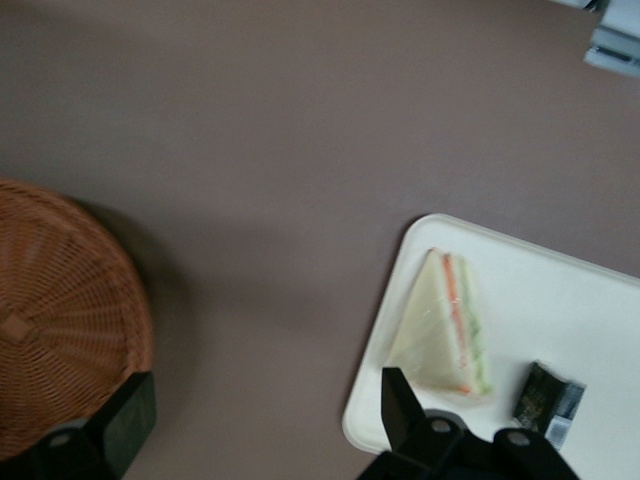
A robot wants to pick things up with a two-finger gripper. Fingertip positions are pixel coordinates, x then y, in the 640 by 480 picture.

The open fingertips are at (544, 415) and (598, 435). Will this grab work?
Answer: No

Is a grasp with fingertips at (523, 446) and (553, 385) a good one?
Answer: No

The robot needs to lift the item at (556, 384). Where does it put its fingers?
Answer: [[525, 432], [552, 358]]

